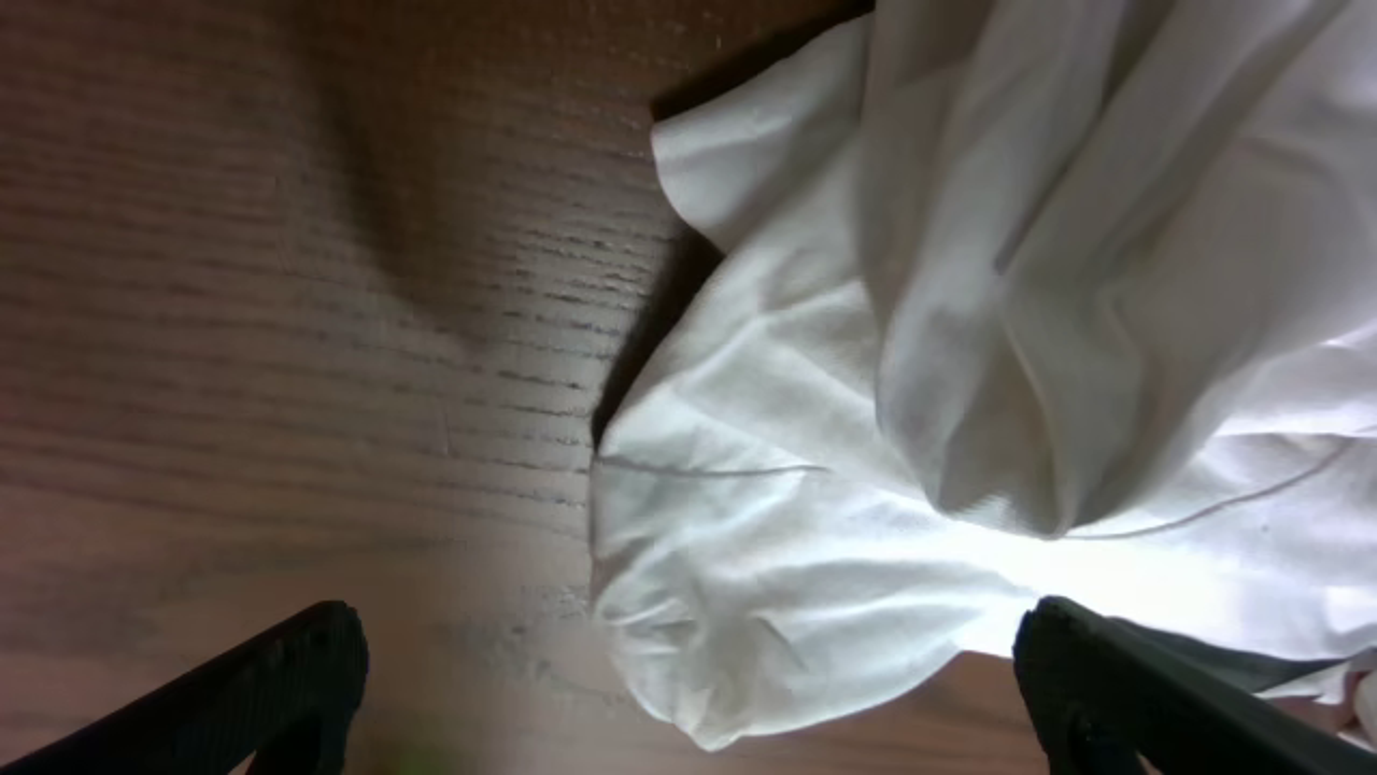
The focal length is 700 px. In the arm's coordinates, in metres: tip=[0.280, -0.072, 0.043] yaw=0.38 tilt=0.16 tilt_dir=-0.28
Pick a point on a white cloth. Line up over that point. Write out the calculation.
White cloth: pixel (1020, 345)
Going straight down, the gripper lands at: (660, 445)
Gap right in the picture ≈ 0.046 m
Gap up in the picture ≈ 0.035 m
Picture right, in the arm's axes = (cos(yaw), sin(yaw)) = (cos(0.38), sin(0.38)) = (0.929, 0.371)
Picture up, in the arm's axes = (-sin(yaw), cos(yaw)) = (-0.371, 0.929)
Move = gap right × picture right + gap up × picture up = 0.046 × (0.929, 0.371) + 0.035 × (-0.371, 0.929) = (0.030, 0.050) m
Goal = tip + move = (0.280, -0.072) + (0.030, 0.050) = (0.310, -0.022) m
Length of the move = √(0.030² + 0.050²) = 0.058 m
Lined up already (within 0.02 m)? 0.058 ≥ 0.02, so no
